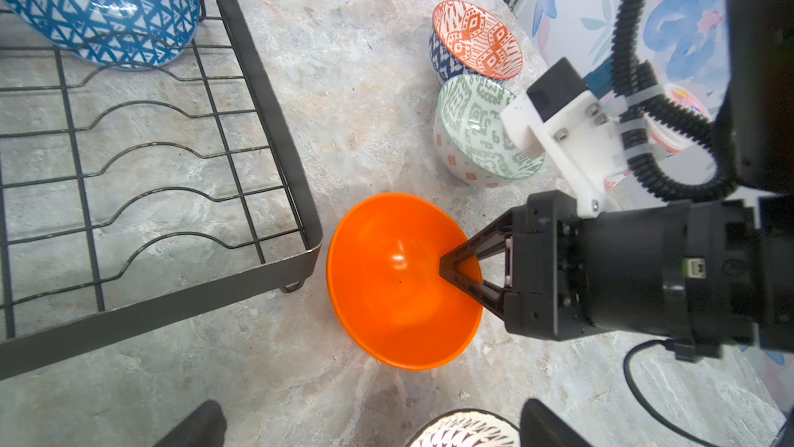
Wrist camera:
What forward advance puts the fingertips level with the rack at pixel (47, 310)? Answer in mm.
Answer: Roughly 88 millimetres.
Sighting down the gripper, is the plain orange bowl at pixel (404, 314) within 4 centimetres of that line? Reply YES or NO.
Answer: NO
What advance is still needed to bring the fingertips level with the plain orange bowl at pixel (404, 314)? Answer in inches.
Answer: 4.6 inches.
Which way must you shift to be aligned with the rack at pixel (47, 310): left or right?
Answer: That's left.
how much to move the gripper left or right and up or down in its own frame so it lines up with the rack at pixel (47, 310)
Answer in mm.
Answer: In gripper coordinates, pointing the fingers straight at the rack at pixel (47, 310) calls for a shift of 195 millimetres to the left and 29 millimetres down.
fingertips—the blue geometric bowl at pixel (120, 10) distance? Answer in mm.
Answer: 348 millimetres, roughly.
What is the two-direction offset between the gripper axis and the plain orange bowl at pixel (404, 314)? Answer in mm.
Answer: Shift 26 millimetres to the right and 59 millimetres down.
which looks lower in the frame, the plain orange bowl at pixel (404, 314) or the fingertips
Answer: The fingertips are lower in the frame.
